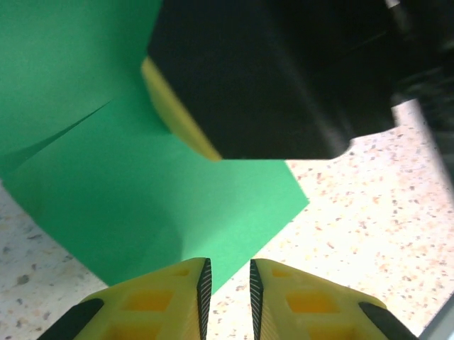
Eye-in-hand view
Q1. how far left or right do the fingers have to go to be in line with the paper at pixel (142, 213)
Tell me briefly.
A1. Around 3.5 cm left.

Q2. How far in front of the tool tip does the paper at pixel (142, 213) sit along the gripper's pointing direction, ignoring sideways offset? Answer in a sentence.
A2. I'd say 2.2 cm.

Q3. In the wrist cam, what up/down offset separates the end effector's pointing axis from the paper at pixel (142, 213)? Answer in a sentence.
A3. You need 0.7 cm up.

